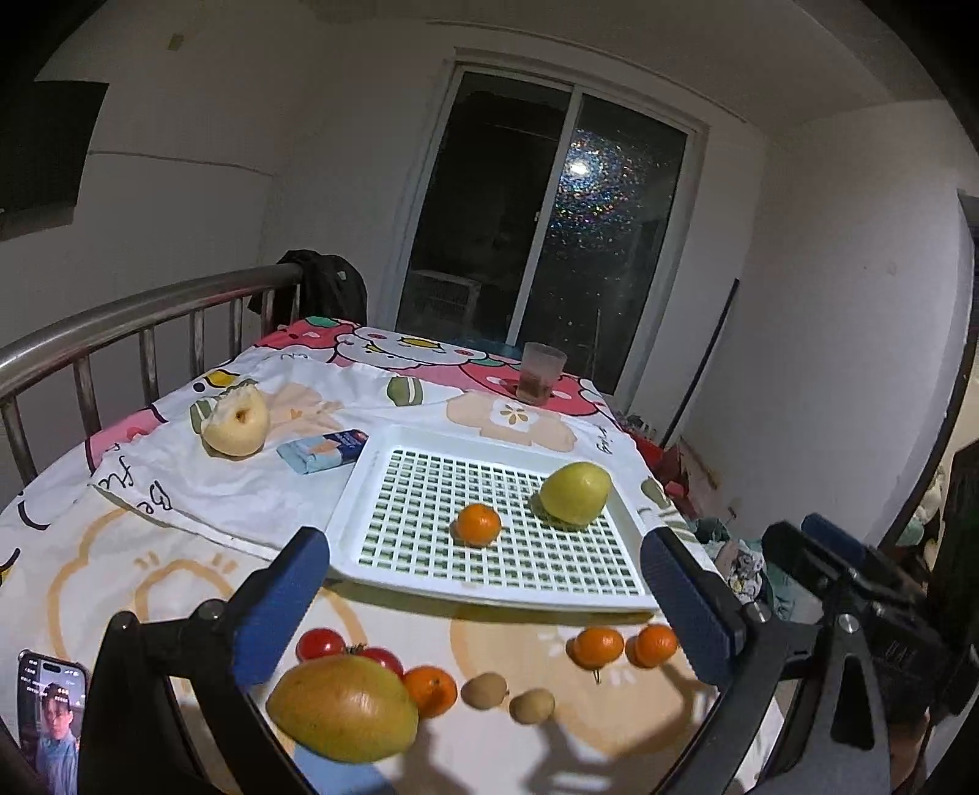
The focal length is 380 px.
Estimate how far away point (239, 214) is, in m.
1.582
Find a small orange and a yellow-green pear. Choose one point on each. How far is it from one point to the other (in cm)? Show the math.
Small orange: pixel (479, 525), depth: about 32.6 cm
Yellow-green pear: pixel (576, 493), depth: about 37.7 cm
Difference in the image plane: about 10.1 cm
Depth difference = 37.7 - 32.6 = 5.1 cm
Distance = sqrt(difference in the image plane^2 + depth difference^2) = sqrt(10.1^2 + 5.1^2) = 11.3 cm
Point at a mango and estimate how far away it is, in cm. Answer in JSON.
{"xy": [343, 707], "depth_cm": 13.4}
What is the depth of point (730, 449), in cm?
168.9
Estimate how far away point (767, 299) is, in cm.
150.4
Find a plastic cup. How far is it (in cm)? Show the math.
Position in the image: (540, 372)
Edges: (519, 369), (557, 380)
Apparent size = sqrt((557 - 519)^2 + (380 - 369)^2) = 40 px
Actual size: about 7.7 cm
Depth = focal length * actual size / apparent size = 380 * 7.7 / 40 = 73.2 cm
